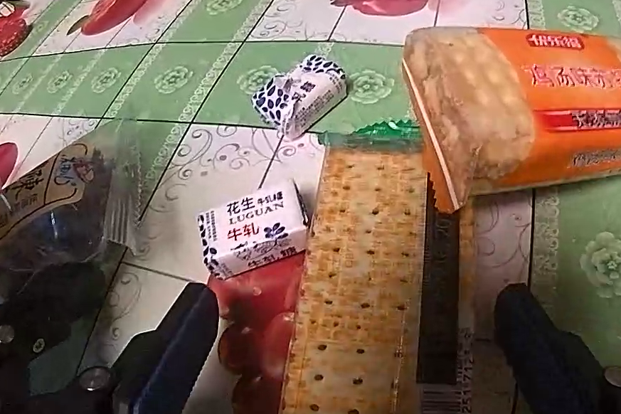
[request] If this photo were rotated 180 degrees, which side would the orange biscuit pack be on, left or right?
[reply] Left
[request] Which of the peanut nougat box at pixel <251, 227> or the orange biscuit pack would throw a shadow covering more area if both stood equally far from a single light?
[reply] The orange biscuit pack
